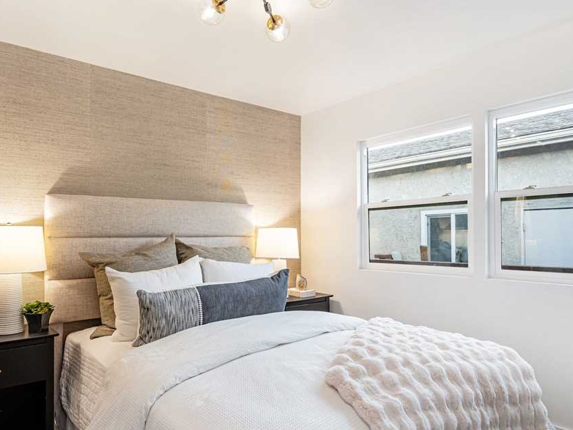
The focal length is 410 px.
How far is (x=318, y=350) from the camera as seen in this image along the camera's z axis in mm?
1857

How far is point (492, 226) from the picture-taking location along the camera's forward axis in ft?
9.67

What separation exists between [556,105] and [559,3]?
23.9 inches

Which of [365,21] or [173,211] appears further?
[173,211]

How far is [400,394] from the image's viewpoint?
1420 millimetres

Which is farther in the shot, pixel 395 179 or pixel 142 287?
pixel 395 179

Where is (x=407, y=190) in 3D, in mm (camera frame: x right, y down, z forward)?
(979, -190, 3497)

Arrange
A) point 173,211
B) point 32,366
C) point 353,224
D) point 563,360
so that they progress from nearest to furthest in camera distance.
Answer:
point 32,366 < point 563,360 < point 173,211 < point 353,224

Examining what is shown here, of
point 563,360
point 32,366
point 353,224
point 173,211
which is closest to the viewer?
point 32,366

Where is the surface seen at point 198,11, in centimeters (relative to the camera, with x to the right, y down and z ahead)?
(-43, -96, 200)

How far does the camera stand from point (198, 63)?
291 cm

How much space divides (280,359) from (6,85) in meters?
2.35

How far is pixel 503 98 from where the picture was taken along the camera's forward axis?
2.85 m

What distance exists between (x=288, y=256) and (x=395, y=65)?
1.65 m

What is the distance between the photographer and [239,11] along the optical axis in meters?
2.28

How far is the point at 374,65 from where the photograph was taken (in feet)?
10.0

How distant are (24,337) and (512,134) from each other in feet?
10.7

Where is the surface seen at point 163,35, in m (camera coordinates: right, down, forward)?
(-0.74, -1.07, 2.48)

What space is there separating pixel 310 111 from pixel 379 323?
2.46 metres

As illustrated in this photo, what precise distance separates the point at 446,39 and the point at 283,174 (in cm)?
180

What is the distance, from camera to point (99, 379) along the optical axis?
6.41ft

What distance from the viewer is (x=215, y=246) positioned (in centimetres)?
327

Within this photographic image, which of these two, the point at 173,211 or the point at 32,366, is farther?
the point at 173,211
